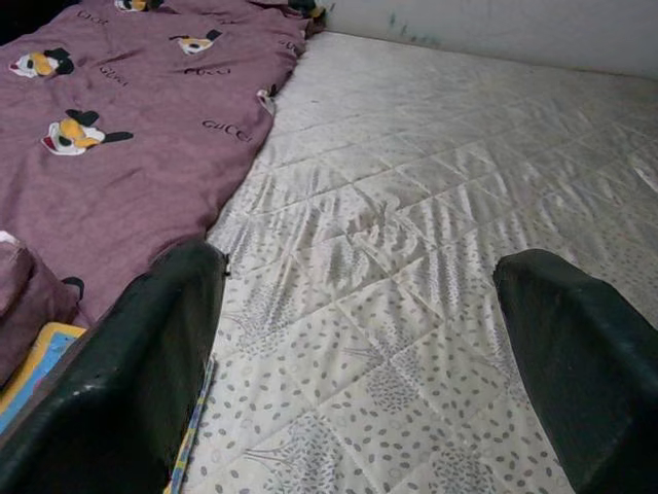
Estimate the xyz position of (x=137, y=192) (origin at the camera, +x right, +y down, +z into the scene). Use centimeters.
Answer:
(-27.8, -7.2, 59.1)

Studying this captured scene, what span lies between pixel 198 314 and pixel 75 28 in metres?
1.212

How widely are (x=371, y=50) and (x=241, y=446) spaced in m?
1.122

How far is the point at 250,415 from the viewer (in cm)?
40.3

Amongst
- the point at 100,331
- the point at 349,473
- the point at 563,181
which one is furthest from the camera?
the point at 563,181

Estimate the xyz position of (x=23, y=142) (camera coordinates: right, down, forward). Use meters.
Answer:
(-0.490, -0.160, 0.655)

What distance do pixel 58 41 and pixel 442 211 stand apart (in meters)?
0.935

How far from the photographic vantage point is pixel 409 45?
126.6 centimetres

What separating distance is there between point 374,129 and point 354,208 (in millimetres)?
272

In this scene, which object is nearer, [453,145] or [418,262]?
[418,262]

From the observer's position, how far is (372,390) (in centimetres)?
43.6

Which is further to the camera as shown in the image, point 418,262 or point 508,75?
point 508,75

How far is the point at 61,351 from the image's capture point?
39.6 cm

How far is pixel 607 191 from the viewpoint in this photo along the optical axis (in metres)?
0.780

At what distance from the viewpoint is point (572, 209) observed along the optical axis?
725 millimetres

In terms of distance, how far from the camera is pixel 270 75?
0.923 metres

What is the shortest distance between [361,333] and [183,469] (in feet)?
0.742

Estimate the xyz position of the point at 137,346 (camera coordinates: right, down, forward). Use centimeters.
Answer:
(-2.8, 1.5, 6.0)

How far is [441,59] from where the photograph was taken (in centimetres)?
121.2

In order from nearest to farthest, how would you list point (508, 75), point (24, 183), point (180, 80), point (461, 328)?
point (461, 328) < point (24, 183) < point (180, 80) < point (508, 75)

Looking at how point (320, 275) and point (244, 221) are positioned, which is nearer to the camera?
point (320, 275)

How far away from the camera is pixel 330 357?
45.8cm

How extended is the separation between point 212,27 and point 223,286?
116.8cm
